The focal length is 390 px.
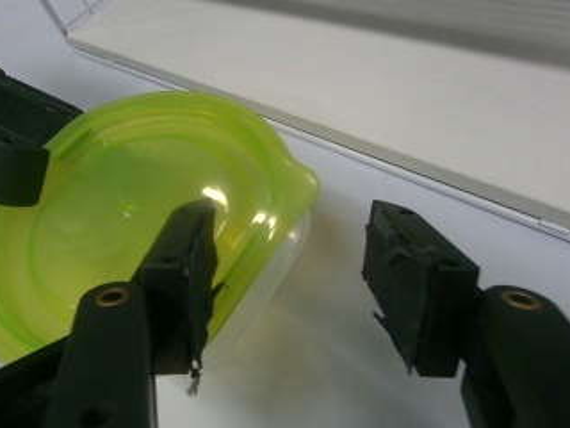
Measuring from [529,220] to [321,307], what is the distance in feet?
0.29

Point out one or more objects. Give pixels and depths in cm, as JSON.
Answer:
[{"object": "lid", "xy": [116, 222], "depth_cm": 10.4}]

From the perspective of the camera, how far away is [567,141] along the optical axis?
166 millimetres

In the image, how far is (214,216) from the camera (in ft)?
0.31

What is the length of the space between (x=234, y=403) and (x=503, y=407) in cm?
9.9

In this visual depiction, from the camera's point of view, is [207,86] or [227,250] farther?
[207,86]

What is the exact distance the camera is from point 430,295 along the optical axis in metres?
0.08

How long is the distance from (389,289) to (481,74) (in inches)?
5.87

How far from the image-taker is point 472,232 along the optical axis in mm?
164

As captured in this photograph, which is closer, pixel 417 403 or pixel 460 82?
pixel 417 403

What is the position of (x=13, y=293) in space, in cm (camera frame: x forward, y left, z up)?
(8.7, 6.5, -1.9)

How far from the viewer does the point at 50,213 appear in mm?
108

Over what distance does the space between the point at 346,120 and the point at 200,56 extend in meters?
0.11

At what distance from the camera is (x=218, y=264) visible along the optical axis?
90 mm

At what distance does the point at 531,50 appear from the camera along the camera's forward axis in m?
0.20

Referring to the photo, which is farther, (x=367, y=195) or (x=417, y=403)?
(x=367, y=195)

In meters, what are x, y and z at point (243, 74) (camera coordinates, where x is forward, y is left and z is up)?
(0.224, 0.025, 0.082)

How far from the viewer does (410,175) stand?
0.18m
